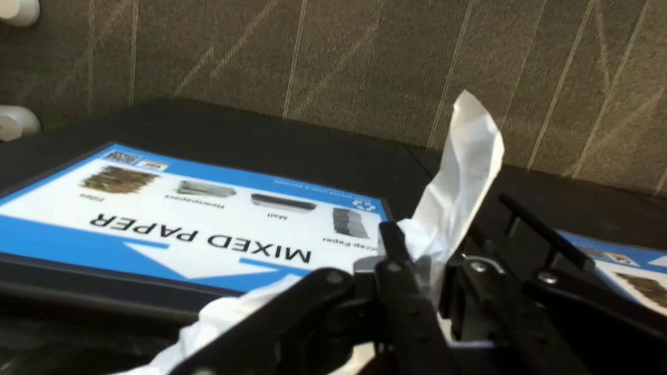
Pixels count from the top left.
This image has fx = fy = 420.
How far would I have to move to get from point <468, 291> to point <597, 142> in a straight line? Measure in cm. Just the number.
94.6
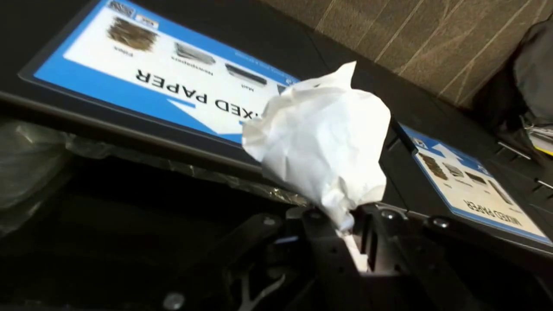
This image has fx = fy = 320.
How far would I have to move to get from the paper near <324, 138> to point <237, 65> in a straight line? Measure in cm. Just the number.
30.6
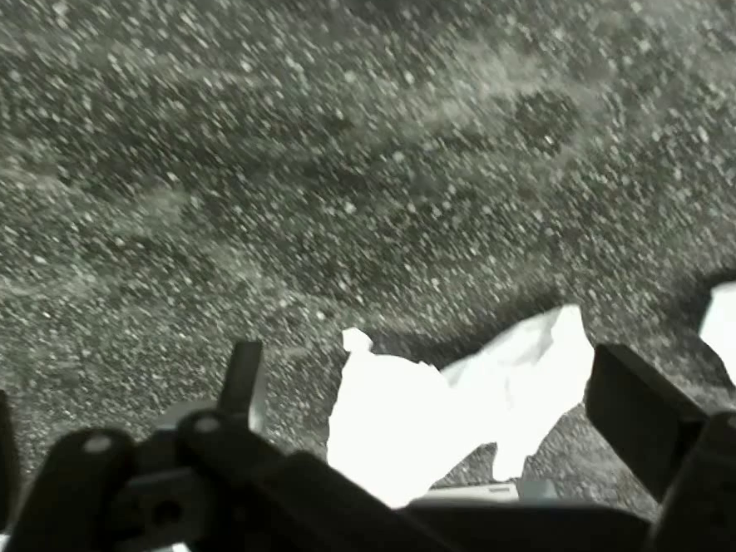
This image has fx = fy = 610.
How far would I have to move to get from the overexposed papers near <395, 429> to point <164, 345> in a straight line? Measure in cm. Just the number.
14.9
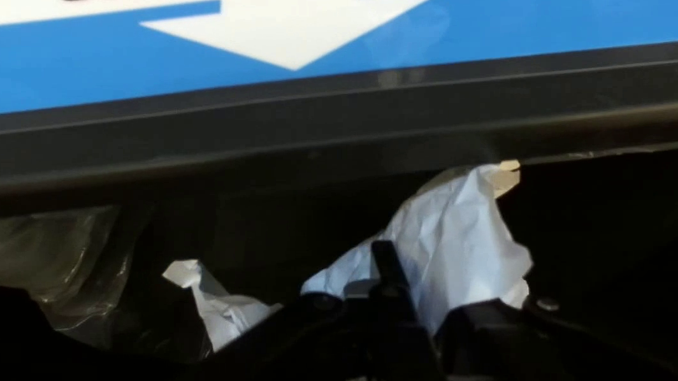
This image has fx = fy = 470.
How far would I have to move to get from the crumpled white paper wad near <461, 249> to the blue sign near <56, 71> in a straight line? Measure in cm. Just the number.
13.3
